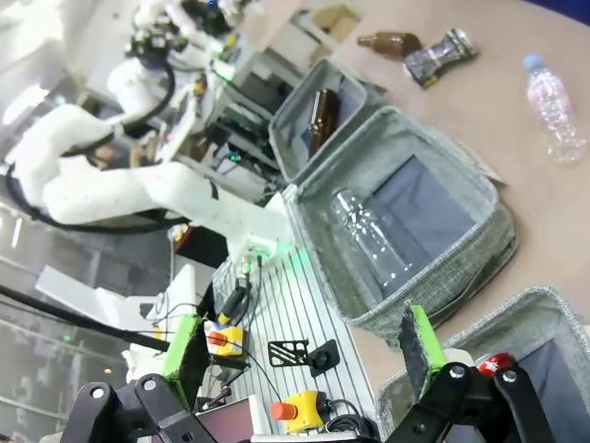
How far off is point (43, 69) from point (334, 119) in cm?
474.9

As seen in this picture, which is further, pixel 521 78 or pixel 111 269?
pixel 111 269

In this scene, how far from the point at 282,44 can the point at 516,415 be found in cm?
329.0

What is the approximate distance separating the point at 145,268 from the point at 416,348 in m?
4.455

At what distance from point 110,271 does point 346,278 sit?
3925 mm

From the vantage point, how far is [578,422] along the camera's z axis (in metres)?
0.231

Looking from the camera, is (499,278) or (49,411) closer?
(499,278)

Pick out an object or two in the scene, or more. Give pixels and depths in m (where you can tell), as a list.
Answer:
- Plastic basket (450, 277): 0.355 m
- red can (493, 364)
- Can basket (531, 300): 0.282 m
- clear plastic bottle (551, 102)
- black-and-silver can (442, 55): 0.536 m
- brown bottle (391, 42): 0.668 m

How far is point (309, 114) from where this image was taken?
2.840ft

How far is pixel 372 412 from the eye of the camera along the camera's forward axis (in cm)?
58.3

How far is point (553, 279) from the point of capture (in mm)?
322

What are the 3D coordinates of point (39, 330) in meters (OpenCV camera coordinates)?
(-2.328, 0.971, 2.629)

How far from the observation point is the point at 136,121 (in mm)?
953

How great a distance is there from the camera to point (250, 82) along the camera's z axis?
2.642m

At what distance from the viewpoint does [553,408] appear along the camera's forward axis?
25.9cm

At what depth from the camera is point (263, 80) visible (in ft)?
9.136

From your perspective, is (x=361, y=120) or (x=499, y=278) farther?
(x=361, y=120)

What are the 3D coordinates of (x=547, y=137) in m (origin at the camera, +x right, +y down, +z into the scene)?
(0.323, -0.111, 0.380)
